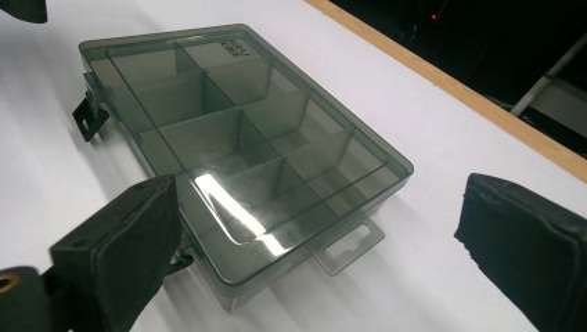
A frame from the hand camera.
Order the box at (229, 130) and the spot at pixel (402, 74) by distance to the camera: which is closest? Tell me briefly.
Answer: The box at (229, 130) is closest.
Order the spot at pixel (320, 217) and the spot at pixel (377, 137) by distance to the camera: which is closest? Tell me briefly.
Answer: The spot at pixel (320, 217) is closest.
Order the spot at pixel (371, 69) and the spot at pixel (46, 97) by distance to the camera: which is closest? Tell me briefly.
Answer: The spot at pixel (46, 97) is closest.
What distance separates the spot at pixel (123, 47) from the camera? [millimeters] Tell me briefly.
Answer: Somewhere near 214 mm.
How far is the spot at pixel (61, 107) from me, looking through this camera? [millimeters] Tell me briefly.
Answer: I'd estimate 223 mm.
